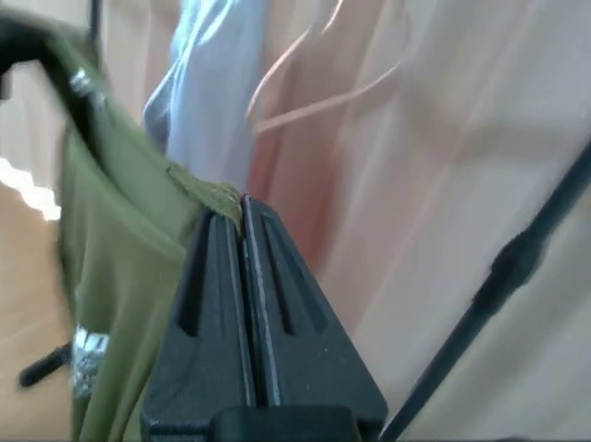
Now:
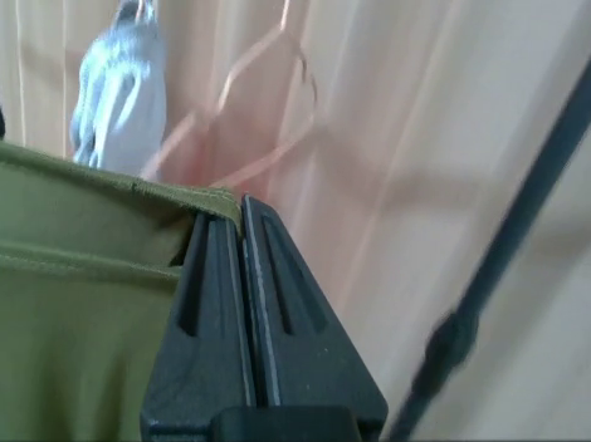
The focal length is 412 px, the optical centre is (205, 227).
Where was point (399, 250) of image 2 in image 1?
[468, 198]
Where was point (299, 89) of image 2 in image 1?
[386, 31]
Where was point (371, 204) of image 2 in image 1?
[446, 150]
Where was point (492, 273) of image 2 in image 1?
[568, 193]
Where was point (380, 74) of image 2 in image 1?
[473, 16]
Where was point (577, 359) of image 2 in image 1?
out of view
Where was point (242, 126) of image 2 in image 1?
[323, 67]
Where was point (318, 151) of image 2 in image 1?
[398, 95]
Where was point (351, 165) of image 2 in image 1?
[430, 110]
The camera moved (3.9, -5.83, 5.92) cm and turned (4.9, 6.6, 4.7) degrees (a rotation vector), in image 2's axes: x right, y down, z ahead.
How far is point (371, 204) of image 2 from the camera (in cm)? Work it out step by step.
Match in image 1: (446, 150)
Lens distortion: small
Without the rotation = (446, 150) rotated by (-4.9, -6.6, -4.7) degrees = (378, 173)
Parallax in y = 173 − 204 = -31 px
Pixels from centre = 173 − 227 = -54 px
Depth = (focal length × move down − pixels from centre × move ahead) ÷ parallax = (412 × (-5.83) − (-54) × 5.92) ÷ (-31) = (-2401.96 − (-319.68)) ÷ (-31) = -2082.28 ÷ (-31) = 67.2 cm
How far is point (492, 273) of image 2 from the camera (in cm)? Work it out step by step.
Match in image 1: (568, 193)
Lens distortion: too large to triangulate
Depth ≈ 32.8 cm
